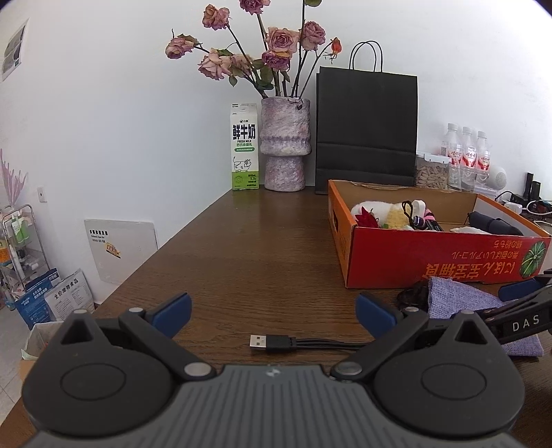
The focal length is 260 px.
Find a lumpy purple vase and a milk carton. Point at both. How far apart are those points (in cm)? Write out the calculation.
Lumpy purple vase: pixel (284, 145), depth ~ 60.5 cm
Milk carton: pixel (244, 146), depth ~ 64.6 cm
Gap in the image plane ~ 10.4 cm
Depth gap = 64.6 - 60.5 = 4.1 cm
Distance = sqrt(gap in the image plane**2 + depth gap**2) = sqrt(10.4**2 + 4.1**2) = 11.2 cm
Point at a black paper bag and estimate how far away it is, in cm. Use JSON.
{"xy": [367, 127], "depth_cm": 56.7}
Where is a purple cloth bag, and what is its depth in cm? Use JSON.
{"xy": [462, 303], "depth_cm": 19.7}
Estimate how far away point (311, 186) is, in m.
0.713
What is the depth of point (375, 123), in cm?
55.9
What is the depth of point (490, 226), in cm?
29.9
